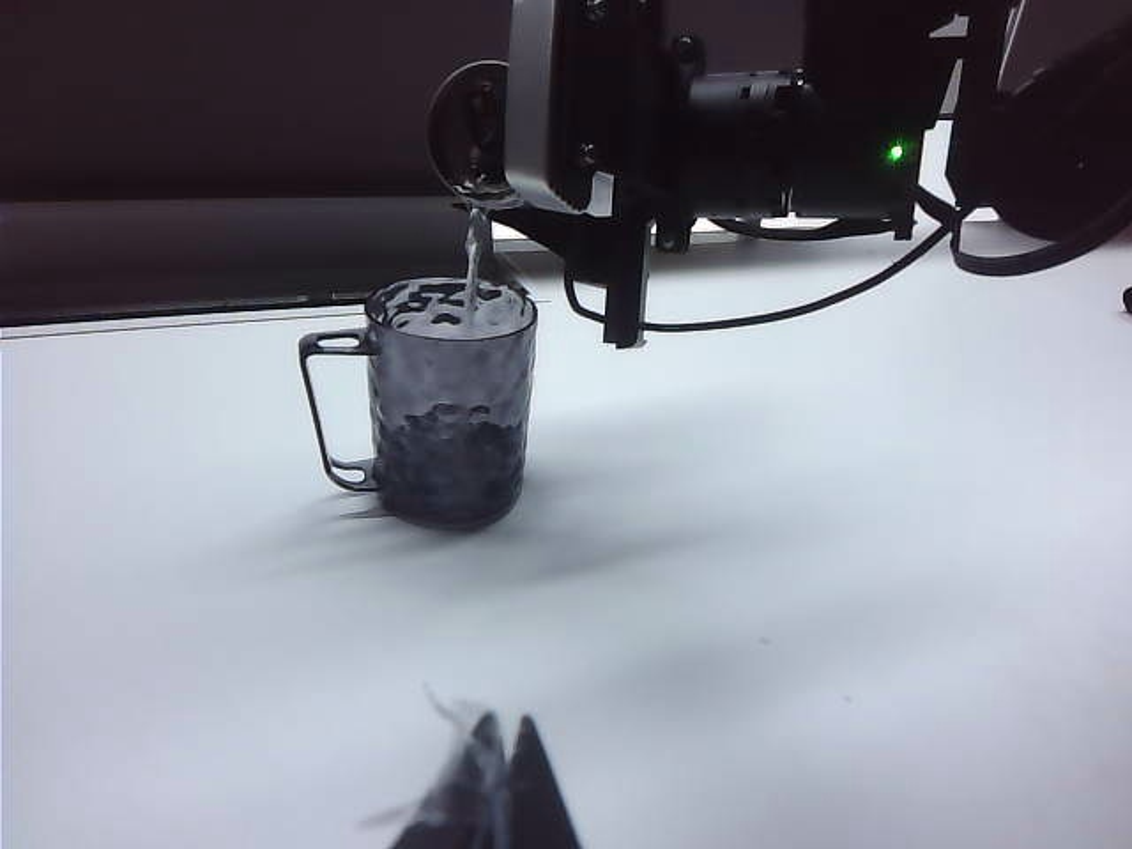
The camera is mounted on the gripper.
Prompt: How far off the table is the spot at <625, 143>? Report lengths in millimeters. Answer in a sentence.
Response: Its height is 183 millimetres.

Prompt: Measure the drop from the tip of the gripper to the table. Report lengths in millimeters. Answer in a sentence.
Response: I'd estimate 158 millimetres.

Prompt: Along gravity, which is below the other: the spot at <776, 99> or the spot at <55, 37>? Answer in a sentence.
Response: It's the spot at <55, 37>.

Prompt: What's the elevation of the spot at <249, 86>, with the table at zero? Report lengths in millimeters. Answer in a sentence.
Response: Its height is 134 millimetres.

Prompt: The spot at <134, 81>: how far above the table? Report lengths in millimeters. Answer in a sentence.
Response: Its height is 134 millimetres.

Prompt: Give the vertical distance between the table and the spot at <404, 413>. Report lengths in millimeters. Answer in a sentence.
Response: It's 59 millimetres up.

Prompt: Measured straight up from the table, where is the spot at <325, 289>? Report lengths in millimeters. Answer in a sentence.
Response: Its height is 0 millimetres.

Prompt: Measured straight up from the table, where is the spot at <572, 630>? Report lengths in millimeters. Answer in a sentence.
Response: It's 0 millimetres up.

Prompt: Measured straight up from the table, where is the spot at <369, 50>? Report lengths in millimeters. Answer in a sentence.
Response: Its height is 163 millimetres.

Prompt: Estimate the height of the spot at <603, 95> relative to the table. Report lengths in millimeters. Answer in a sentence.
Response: It's 199 millimetres up.

